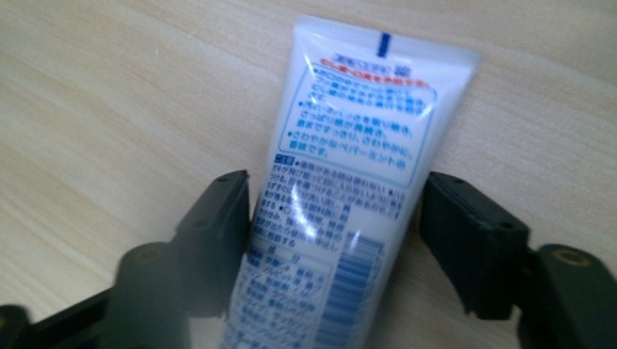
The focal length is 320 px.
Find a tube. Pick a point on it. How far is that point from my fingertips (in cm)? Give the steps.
Where the fingertips would meet: pixel (333, 192), depth ≈ 11.2 cm
Tube: pixel (377, 83), depth ≈ 8.2 cm
Forward = object depth − fingertip depth = 8.2 − 11.2 = -3.0 cm
Right of the fingertips ≈ 0.9 cm
Down from the fingertips ≈ -3.0 cm
Total distance = √(forward² + right² + down²) = √((-3.0)² + 0.9² + (-3.0)²) = 4.3 cm
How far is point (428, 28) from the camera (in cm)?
10.9
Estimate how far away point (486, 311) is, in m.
0.070
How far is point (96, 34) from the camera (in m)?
0.138
